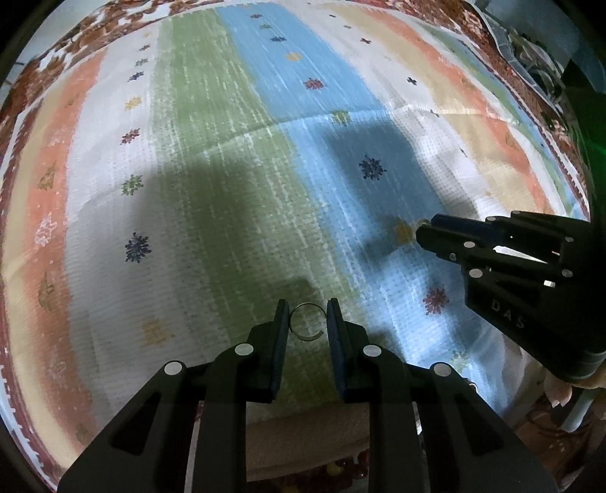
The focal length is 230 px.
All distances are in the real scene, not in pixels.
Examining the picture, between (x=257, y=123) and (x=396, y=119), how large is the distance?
0.458 ft

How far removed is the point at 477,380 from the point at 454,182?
7.52 inches

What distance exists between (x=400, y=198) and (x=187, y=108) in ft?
0.689

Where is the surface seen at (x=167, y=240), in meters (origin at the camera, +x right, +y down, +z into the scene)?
(-0.096, -0.007, 0.140)

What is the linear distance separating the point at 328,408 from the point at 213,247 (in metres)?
0.133

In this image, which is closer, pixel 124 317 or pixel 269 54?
pixel 124 317

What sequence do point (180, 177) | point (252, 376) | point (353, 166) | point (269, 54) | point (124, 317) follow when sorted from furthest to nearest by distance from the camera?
point (269, 54) > point (353, 166) > point (180, 177) > point (124, 317) > point (252, 376)

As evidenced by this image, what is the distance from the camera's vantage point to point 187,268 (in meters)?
0.138

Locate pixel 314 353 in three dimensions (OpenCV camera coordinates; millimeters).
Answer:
(5, 66, 140)

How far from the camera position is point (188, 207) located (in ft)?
0.486

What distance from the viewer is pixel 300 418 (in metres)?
0.126

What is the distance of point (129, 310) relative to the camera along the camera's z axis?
12.2cm

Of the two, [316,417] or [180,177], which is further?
[180,177]

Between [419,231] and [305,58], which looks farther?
[305,58]

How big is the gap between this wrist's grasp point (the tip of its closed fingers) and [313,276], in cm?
2.8

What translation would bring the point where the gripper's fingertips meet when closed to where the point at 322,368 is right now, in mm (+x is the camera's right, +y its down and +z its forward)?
(10, 42, 8)

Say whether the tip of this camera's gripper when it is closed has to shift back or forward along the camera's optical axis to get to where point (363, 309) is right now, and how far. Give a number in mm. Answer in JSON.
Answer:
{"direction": "forward", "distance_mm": 20}

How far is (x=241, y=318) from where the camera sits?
0.452ft

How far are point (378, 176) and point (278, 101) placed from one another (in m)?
0.116

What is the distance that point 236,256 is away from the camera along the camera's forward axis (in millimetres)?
147

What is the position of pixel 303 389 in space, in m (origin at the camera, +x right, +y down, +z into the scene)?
(-0.002, 0.091, 0.133)

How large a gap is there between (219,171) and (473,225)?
186 mm

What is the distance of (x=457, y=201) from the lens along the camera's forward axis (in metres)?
0.186

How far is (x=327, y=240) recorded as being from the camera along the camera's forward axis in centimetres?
15.9

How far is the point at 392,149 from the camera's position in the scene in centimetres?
18.9

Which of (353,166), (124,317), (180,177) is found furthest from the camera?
(353,166)

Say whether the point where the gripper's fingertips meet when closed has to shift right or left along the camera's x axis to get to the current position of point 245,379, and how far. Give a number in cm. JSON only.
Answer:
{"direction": "left", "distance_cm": 2.1}
